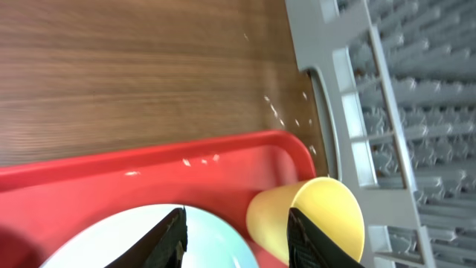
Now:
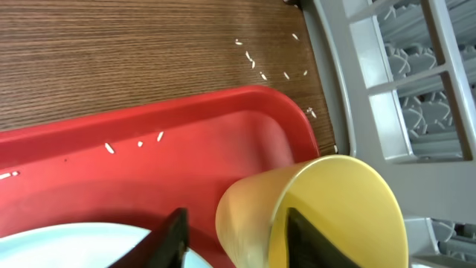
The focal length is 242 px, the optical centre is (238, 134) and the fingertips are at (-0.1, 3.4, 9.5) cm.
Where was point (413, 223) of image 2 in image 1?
[376, 229]
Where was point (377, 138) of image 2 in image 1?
[355, 172]
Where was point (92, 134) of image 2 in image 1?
[176, 153]
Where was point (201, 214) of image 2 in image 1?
[237, 211]
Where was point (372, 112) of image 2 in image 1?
[353, 154]
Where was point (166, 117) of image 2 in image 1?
[220, 146]
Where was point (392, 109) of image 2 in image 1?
[365, 153]
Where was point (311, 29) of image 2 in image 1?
[316, 92]
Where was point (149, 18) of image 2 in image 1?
[212, 80]
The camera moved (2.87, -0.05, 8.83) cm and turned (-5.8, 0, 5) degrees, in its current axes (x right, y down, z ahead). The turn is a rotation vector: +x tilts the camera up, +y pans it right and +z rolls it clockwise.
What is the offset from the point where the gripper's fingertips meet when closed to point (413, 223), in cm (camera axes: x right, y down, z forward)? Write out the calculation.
In image 1: (376, 229)
Lens distortion: small
With the camera's turn undone = (376, 229) rotated by (5.8, 0, -5) degrees = (378, 190)
Parallax in x = 378 - 413 = -35 px
Pixels from centre = 378 - 238 = 140 px
Depth = (focal length · move right - pixels from centre · move ahead) / parallax = (242 · 2.87 - 140 · 8.83) / (-35) = (694.54 - 1236.2) / (-35) = -541.66 / (-35) = 15.5 cm
Right of the camera = (x - centre x) · depth / focal length = (413 - 238) · 15.5 / 242 = 11.2 cm
Down from the camera = (y - centre y) · depth / focal length = (223 - 134) · 15.5 / 242 = 5.7 cm
Offset = (right, down, depth) - fingertips = (11.2, 5.7, 15.5) - (-0.1, 3.4, 9.5) = (11.3, 2.3, 6.0) cm
Between the fingers? no
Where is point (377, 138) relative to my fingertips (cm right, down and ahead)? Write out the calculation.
In image 1: (355, 172)
Lens distortion: small
With the camera's turn undone = (355, 172) rotated by (5.8, 0, -5) degrees = (356, 137)
Parallax in x = 356 - 377 = -21 px
Pixels from centre = 356 - 238 = 118 px
Depth = (focal length · move right - pixels from centre · move ahead) / parallax = (242 · 2.87 - 118 · 8.83) / (-21) = (694.54 - 1041.94) / (-21) = -347.4 / (-21) = 16.5 cm
Right of the camera = (x - centre x) · depth / focal length = (377 - 238) · 16.5 / 242 = 9.5 cm
Down from the camera = (y - centre y) · depth / focal length = (138 - 134) · 16.5 / 242 = 0.3 cm
Offset = (right, down, depth) - fingertips = (9.5, 0.3, 16.5) - (-0.1, 3.4, 9.5) = (9.6, -3.1, 7.0) cm
Between the fingers? no
